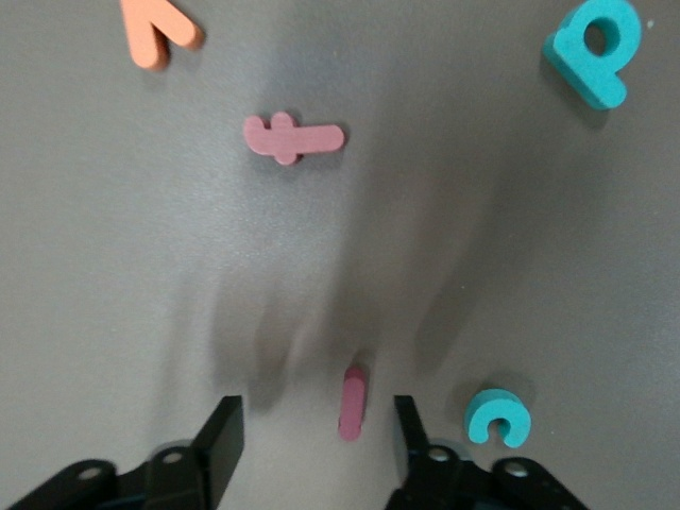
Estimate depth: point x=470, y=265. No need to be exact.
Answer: 0.15 meters
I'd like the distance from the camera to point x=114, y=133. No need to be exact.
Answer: 0.14 meters
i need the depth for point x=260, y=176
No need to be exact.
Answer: 0.15 meters
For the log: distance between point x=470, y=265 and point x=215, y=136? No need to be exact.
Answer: 0.10 meters
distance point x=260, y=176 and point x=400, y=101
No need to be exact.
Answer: 0.05 meters
